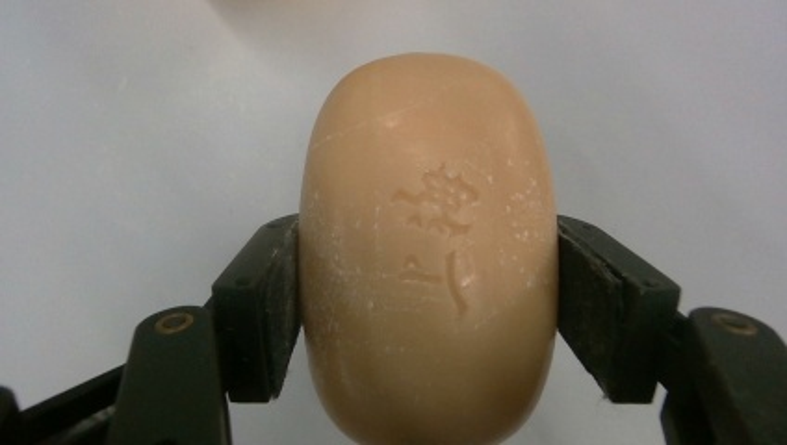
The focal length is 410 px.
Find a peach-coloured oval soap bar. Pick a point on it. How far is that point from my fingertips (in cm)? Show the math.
Where the fingertips would meet: pixel (424, 245), depth: about 11.2 cm
Peach-coloured oval soap bar: pixel (427, 241), depth: about 7.0 cm
Ahead = object depth - fingertip depth = 7.0 - 11.2 = -4.2 cm
Right of the fingertips: about -0.3 cm
Down from the fingertips: about -0.3 cm
Straight-line distance = sqrt(ahead^2 + right^2 + down^2) = sqrt((-4.2)^2 + (-0.3)^2 + (-0.3)^2) = 4.2 cm
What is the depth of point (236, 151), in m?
0.153
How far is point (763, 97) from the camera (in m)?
0.156
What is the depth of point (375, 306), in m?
0.070
